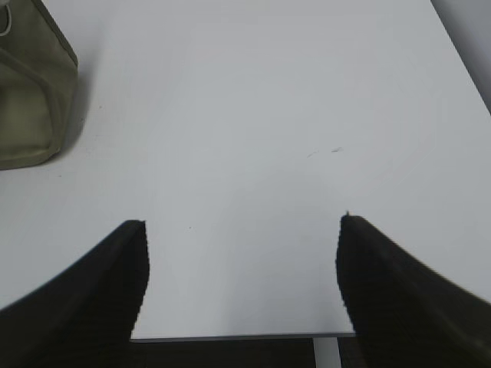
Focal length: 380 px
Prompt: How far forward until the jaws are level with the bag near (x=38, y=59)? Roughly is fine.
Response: 31 centimeters.

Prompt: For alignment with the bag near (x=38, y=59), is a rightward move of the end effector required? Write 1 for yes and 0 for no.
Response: 0

